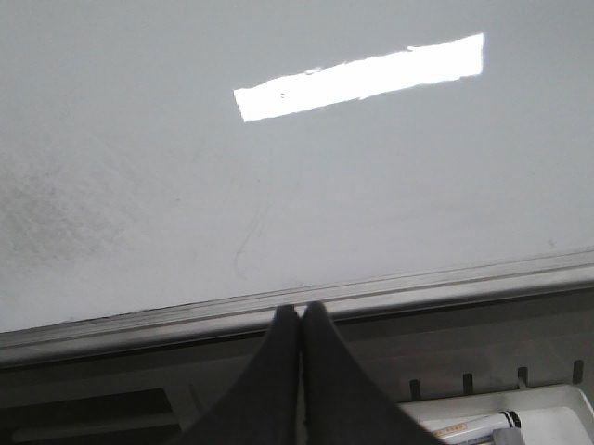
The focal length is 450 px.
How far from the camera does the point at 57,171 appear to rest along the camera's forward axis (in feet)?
1.053

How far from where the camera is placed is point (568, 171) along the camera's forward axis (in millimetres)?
266

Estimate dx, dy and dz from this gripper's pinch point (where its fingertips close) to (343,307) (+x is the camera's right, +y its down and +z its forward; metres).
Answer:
(0.024, 0.023, 0.146)

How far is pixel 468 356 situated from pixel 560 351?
0.201 ft

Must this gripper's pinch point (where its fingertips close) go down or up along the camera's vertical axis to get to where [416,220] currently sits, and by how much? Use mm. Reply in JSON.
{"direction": "up", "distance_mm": 27}

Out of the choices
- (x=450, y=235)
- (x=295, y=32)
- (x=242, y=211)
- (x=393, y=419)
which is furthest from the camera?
(x=295, y=32)

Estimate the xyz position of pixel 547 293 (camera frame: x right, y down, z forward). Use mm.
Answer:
(136, 45, 254)

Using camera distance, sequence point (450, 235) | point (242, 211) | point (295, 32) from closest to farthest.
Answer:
point (450, 235)
point (242, 211)
point (295, 32)

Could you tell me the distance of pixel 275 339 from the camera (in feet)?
0.312

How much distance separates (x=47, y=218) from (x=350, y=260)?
0.685 feet

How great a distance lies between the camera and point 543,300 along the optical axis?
0.936ft

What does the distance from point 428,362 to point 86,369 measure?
24.3 centimetres

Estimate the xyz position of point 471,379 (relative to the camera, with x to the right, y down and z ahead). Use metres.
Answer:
(0.129, 0.126, 0.345)

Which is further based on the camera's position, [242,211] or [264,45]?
[264,45]

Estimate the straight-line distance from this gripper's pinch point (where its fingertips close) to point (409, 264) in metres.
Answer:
0.163

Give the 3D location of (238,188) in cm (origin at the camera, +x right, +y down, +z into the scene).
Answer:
(-4.1, -1.6, 29.6)

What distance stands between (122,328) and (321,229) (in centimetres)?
13.8

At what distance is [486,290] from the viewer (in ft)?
0.835

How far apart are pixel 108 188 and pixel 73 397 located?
16.4cm

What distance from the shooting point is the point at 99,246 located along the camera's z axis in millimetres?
303

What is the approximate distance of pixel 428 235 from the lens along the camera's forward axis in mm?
270

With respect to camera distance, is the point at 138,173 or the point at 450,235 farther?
the point at 138,173

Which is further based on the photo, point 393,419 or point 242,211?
point 242,211

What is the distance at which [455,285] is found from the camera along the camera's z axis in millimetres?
259

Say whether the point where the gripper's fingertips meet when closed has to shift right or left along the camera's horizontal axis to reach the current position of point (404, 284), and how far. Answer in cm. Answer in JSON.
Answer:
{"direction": "right", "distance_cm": 5.9}

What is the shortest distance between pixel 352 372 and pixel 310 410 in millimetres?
11

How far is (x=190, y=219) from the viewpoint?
296mm
